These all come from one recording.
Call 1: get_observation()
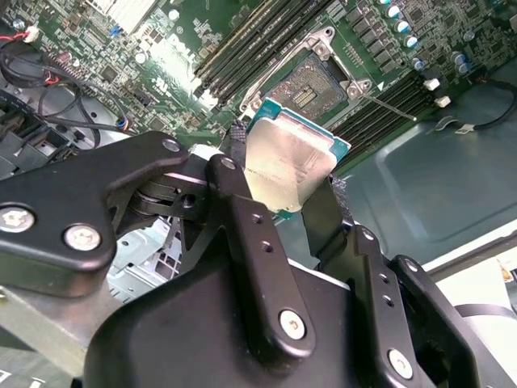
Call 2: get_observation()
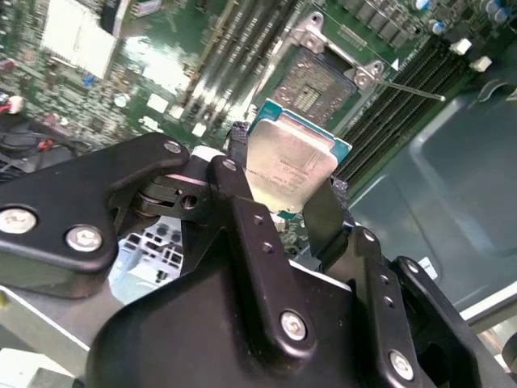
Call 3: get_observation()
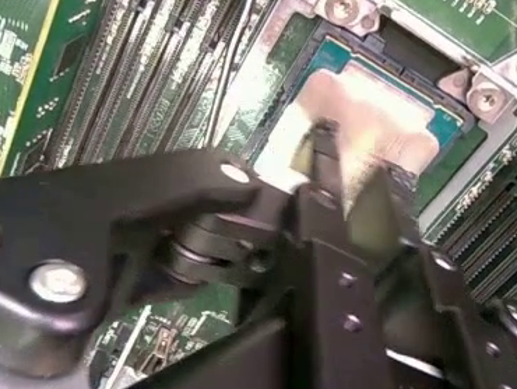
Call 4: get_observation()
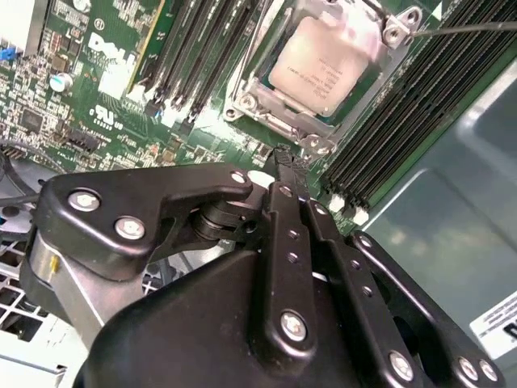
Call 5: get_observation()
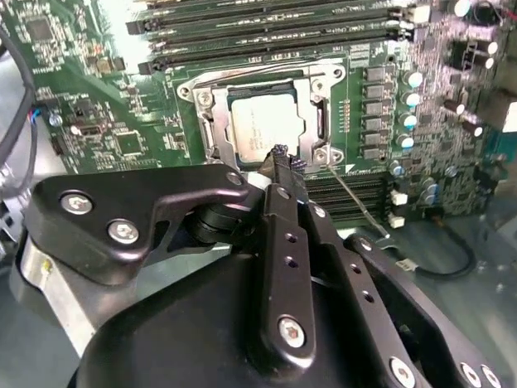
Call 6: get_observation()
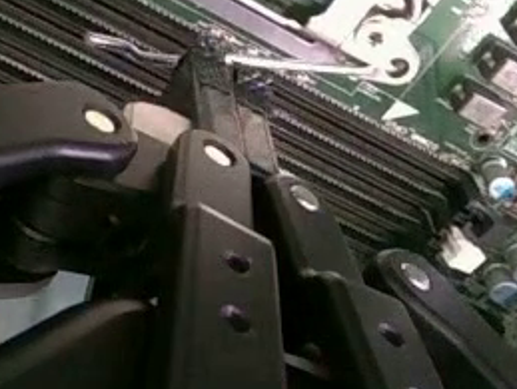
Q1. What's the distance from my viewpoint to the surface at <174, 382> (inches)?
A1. Roughly 2.8 in from the viewpoint.

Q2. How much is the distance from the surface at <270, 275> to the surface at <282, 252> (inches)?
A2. Approximately 0.7 in.

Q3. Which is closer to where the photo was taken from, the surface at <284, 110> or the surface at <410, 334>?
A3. Pretty sure it's the surface at <410, 334>.

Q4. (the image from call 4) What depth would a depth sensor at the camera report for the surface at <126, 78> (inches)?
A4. The surface at <126, 78> sits about 7.2 in away.

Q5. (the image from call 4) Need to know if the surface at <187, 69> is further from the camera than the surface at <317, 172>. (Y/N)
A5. N.

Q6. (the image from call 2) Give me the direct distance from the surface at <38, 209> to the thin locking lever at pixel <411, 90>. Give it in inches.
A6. They're about 9.7 in apart.

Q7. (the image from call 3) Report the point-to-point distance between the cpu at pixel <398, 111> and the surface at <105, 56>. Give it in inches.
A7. I get 3.2 in.

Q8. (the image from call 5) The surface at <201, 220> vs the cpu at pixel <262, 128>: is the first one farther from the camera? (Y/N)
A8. N.

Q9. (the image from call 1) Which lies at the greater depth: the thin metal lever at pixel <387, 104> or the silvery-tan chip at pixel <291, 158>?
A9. The thin metal lever is more distant.

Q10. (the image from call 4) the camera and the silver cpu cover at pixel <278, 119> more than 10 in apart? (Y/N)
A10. N.

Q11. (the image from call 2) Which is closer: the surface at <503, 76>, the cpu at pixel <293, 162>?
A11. The cpu at pixel <293, 162> is closer.

